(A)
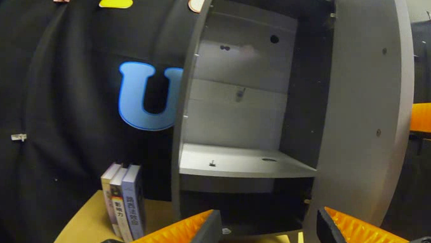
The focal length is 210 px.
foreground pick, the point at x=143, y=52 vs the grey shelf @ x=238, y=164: the grey shelf @ x=238, y=164
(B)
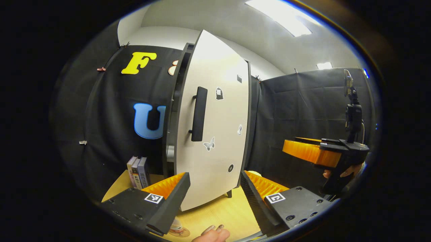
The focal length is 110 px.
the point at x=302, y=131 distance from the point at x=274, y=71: 133.8 centimeters
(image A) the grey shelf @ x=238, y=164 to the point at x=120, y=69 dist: 67.9 centimeters
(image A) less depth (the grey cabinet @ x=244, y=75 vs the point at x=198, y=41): the point at x=198, y=41
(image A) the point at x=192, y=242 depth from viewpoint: 10.0 centimeters
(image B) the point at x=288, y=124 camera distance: 102.1 centimeters
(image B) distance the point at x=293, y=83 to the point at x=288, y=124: 57.1 centimeters
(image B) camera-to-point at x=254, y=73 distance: 136.0 centimeters
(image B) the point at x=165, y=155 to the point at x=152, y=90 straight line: 67.5 centimeters
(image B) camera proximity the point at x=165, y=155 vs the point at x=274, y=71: the point at x=165, y=155
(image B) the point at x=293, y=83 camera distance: 98.2 centimeters
